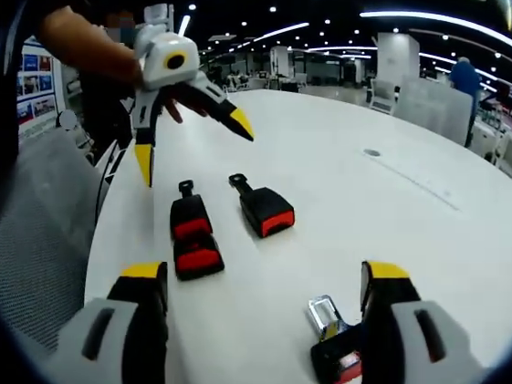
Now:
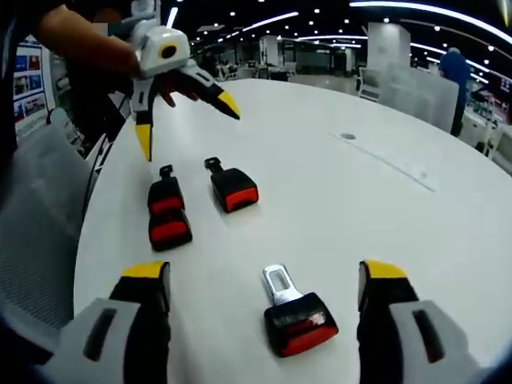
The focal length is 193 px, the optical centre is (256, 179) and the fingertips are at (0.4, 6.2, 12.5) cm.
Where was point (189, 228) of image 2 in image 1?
[220, 256]
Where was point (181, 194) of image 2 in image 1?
[207, 216]
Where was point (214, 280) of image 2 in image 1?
[252, 313]
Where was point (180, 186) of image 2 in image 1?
[205, 206]
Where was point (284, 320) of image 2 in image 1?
[334, 353]
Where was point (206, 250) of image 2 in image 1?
[240, 279]
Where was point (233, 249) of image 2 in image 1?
[271, 279]
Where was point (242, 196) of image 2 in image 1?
[278, 220]
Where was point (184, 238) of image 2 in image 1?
[215, 268]
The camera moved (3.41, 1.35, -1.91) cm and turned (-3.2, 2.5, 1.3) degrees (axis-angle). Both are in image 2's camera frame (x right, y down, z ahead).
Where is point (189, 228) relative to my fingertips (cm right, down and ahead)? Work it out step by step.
Same point in image 1: (220, 256)
Lens distortion: too large to triangulate
Depth by eye: about 20.6 cm
Right of the camera: about -7.7 cm
Down from the camera: about 5.7 cm
Offset = (right, down, depth) - fingertips = (-7.7, 5.7, 20.6) - (0.4, 6.2, 12.5) = (-8.1, -0.5, 8.1) cm
Would closing now pinch that exact spot? no
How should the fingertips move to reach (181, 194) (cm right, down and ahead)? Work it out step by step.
Same point in image 1: (207, 216)
Lens distortion: too large to triangulate
Depth by eye: about 25.3 cm
Right of the camera: about -10.5 cm
Down from the camera: about 2.2 cm
Offset = (right, down, depth) - fingertips = (-10.5, 2.2, 25.3) - (0.4, 6.2, 12.5) = (-10.9, -4.0, 12.8) cm
Would closing now pinch that exact spot? no
